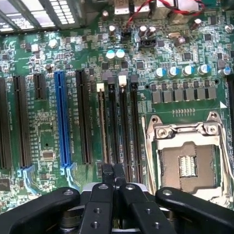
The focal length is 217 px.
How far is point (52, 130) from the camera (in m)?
0.21
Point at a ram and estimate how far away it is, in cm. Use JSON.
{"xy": [102, 122], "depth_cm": 20.8}
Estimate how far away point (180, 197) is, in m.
0.10
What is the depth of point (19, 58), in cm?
21.5
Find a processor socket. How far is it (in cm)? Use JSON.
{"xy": [188, 164], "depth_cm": 20.5}
